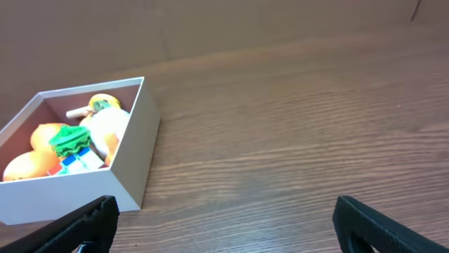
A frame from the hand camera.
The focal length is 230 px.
Prompt: Give the along-axis distance from the fingertip plane to the orange toy seen at [30, 165]. Answer in cm. A rough figure will do.
Response: Roughly 17 cm

Prompt: Could you work out how far sideways the hand has to go to line up with the orange toy seen at [30, 165] in cm? A rough figure will do.
Response: Left 25 cm

